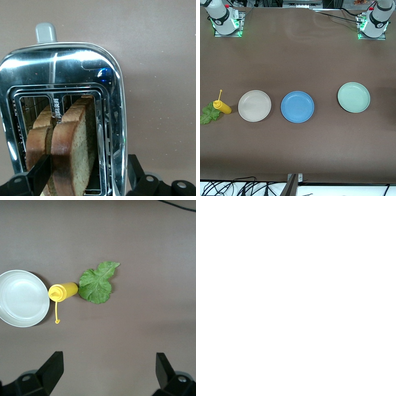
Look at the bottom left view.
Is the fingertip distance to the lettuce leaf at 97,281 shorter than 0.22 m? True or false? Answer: False.
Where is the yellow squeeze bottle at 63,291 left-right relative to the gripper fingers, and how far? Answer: Left 13.9 cm.
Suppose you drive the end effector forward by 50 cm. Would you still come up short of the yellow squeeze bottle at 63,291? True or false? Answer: False.
